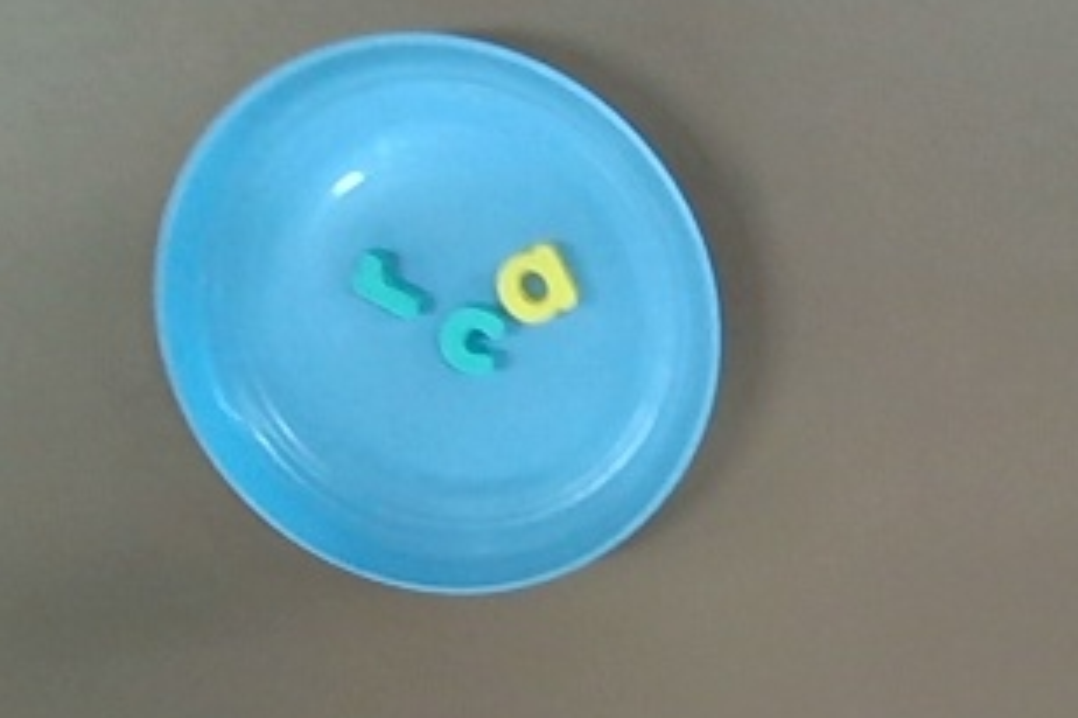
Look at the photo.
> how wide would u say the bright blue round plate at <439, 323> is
19.4 centimetres
